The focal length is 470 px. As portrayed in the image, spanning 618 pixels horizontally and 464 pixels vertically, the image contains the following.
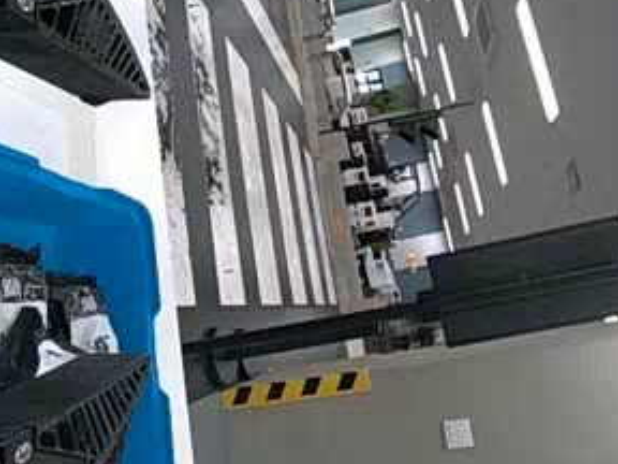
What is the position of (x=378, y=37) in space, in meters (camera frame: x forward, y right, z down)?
(7.899, 1.196, -3.338)

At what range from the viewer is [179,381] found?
2.145ft

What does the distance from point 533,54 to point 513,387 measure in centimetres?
346.8

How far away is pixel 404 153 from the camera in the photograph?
8215 mm

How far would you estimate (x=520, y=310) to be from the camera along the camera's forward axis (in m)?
1.62

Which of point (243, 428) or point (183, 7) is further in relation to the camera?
point (183, 7)

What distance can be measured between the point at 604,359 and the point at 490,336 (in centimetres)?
87.0

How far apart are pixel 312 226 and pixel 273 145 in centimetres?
155.3

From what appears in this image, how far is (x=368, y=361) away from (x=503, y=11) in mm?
4407

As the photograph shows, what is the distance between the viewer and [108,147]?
0.60 m

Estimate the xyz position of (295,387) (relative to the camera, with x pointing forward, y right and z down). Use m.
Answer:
(2.430, -0.072, 0.807)

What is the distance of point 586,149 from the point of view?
381.9cm

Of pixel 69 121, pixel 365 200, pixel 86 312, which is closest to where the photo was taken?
pixel 86 312

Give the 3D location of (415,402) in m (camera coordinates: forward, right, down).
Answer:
(2.283, 0.520, 0.836)

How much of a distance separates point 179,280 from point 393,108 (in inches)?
244.40

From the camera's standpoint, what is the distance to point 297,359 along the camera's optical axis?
4072 mm

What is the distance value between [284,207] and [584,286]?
11.000ft

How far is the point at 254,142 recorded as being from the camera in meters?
4.06

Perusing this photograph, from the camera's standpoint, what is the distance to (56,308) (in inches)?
17.25

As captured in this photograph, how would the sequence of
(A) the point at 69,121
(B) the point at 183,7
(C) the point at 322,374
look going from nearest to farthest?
(A) the point at 69,121
(C) the point at 322,374
(B) the point at 183,7

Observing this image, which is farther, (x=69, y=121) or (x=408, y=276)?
(x=408, y=276)

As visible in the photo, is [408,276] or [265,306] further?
[408,276]

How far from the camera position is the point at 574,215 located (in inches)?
171.47
